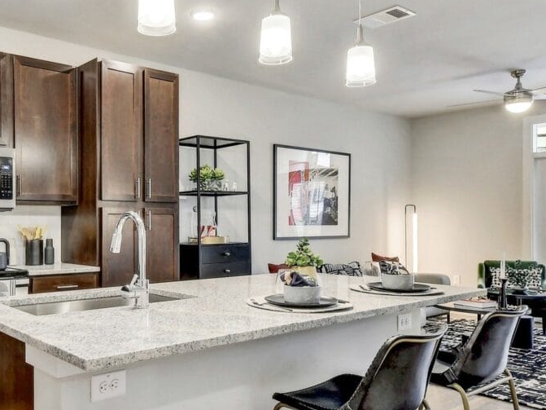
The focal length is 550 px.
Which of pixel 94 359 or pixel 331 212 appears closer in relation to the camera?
pixel 94 359

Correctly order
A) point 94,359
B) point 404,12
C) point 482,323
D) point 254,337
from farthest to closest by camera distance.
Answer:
point 404,12, point 482,323, point 254,337, point 94,359

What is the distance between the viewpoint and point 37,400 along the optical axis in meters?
1.59

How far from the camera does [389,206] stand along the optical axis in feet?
27.1

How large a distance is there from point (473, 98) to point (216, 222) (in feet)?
12.4

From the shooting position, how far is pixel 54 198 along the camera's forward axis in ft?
13.0

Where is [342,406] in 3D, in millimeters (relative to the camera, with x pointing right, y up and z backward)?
(212, -662, -1872)

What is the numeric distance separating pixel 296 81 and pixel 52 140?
3.03 metres

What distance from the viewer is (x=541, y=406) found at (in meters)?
4.16

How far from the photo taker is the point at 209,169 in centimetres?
525

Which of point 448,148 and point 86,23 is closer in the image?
point 86,23

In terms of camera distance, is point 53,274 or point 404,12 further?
point 404,12

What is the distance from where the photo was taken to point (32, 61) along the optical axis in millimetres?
3852

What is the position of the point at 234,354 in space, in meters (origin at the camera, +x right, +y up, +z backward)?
(-0.15, -0.55, -2.04)

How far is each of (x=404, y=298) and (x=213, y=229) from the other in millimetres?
3158

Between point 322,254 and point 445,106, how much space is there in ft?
8.68

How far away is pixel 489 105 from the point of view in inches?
310

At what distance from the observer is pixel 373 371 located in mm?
1797

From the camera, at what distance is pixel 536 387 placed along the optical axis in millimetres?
4603

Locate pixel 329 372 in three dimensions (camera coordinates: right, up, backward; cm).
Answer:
(23, -73, -247)

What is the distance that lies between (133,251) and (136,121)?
1014mm

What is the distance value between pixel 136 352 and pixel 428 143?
7679mm

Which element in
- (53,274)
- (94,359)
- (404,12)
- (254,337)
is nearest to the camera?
(94,359)
